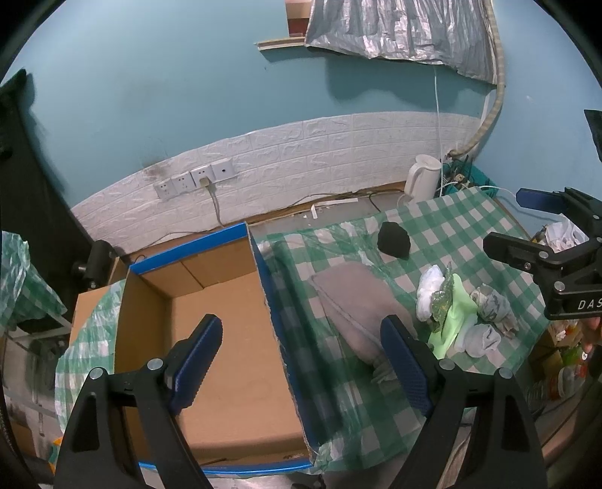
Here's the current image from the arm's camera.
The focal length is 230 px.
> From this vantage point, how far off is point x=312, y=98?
About 67.7 centimeters.
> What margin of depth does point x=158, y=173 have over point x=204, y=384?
About 44.6 centimeters.
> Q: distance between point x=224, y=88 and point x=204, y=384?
About 79.4 centimeters.
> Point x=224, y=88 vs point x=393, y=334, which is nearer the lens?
Point x=393, y=334.
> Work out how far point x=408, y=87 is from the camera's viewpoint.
About 67.2 centimeters.
